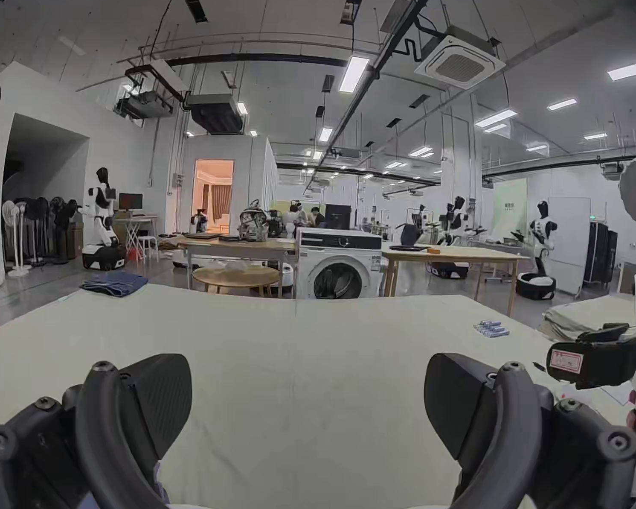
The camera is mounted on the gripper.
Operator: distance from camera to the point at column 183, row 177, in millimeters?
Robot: 5974 millimeters.
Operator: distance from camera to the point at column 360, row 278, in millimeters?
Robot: 1774 millimeters.
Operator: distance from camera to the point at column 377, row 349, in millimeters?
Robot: 734 millimeters.
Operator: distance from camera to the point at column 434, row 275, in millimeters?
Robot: 4761 millimeters.
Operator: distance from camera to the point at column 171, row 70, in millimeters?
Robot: 2934 millimeters.
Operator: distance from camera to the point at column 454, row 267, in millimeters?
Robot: 4242 millimeters.
